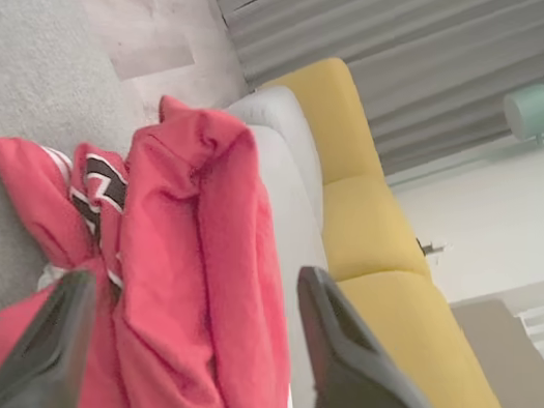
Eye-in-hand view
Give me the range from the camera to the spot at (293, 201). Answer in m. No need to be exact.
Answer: About 1.3 metres
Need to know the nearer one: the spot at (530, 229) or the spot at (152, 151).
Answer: The spot at (152, 151)
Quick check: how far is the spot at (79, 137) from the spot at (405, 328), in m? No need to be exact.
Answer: About 1.3 metres
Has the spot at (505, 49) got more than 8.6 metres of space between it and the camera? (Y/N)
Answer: N
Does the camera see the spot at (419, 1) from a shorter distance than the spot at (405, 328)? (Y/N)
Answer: N
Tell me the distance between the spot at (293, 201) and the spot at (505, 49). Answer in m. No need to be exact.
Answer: About 2.9 metres
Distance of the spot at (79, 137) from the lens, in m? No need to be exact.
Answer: About 0.3 metres
